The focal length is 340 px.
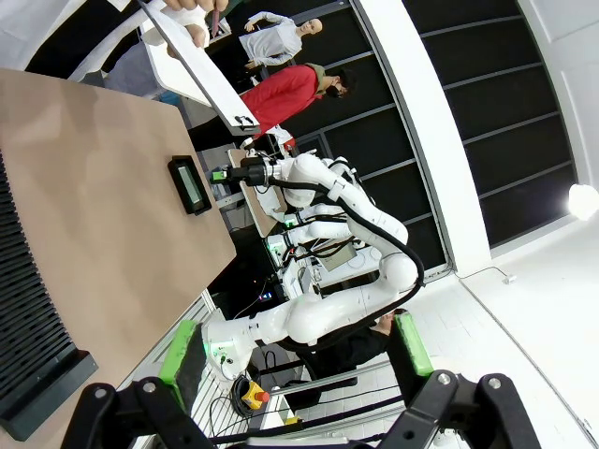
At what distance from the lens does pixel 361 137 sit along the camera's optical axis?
484.8 cm

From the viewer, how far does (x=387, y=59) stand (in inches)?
165.71

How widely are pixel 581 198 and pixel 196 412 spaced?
322.8 cm

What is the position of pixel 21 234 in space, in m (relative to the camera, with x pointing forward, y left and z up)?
(0.361, 0.390, -0.007)

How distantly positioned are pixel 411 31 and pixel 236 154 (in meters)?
3.538

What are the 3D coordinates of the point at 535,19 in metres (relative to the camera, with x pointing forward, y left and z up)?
(3.652, -3.741, 3.331)

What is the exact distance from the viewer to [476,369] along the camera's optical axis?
119.17 inches

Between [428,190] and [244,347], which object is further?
[428,190]

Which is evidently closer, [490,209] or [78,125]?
[78,125]

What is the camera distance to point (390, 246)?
939mm

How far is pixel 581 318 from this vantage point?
8.915ft

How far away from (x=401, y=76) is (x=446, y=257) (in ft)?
9.548

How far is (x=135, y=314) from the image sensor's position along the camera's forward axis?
59.0 cm

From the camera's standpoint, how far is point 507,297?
3.830 metres

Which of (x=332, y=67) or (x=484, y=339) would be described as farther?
(x=332, y=67)

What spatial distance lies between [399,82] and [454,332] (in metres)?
3.383

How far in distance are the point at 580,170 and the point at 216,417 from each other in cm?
621.7

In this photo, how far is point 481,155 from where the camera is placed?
4.630 meters

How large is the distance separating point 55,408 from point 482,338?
13.488ft

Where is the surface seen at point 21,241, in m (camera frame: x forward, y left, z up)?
(0.359, 0.386, -0.017)

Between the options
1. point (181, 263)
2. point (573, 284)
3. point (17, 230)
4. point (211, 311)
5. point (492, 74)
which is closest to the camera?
point (17, 230)

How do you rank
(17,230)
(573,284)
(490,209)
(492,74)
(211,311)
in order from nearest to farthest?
(17,230) < (211,311) < (573,284) < (492,74) < (490,209)

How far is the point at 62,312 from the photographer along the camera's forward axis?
0.417 m
